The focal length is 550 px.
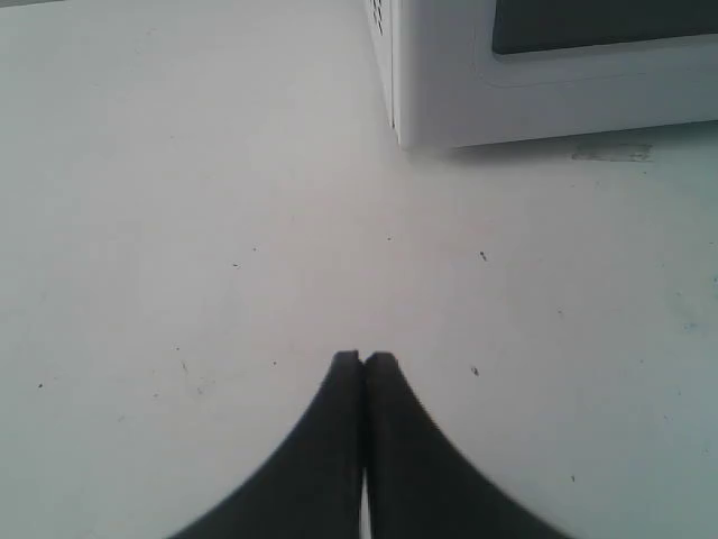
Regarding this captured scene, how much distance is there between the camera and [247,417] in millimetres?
248

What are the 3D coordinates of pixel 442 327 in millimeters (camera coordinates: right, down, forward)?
(43, 42, 278)

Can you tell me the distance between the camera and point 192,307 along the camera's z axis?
297 millimetres

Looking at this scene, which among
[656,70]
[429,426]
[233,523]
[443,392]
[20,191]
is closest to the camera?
[233,523]

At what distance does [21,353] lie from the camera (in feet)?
0.920

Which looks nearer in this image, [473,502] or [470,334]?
[473,502]

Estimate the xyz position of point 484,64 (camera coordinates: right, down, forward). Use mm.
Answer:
(72, -102, 314)

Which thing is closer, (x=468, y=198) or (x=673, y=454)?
(x=673, y=454)

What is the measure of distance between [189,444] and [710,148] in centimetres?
36.8

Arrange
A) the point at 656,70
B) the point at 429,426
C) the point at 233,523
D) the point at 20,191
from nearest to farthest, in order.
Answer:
1. the point at 233,523
2. the point at 429,426
3. the point at 656,70
4. the point at 20,191

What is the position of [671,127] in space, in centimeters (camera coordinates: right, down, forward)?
(21.9, -8.1, 38.8)

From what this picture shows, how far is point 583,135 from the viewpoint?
38.7cm

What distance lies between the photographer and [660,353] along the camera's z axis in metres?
0.261

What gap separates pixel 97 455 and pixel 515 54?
29.1cm

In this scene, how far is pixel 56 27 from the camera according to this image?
58.6 cm

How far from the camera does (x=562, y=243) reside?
317mm

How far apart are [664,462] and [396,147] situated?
0.251m

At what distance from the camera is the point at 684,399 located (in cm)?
24.3

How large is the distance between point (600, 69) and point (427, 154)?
11.8 cm

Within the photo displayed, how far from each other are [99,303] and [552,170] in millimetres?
288

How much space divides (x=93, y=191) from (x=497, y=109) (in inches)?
10.63

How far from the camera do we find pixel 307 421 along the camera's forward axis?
87 mm

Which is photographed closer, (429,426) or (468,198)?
(429,426)
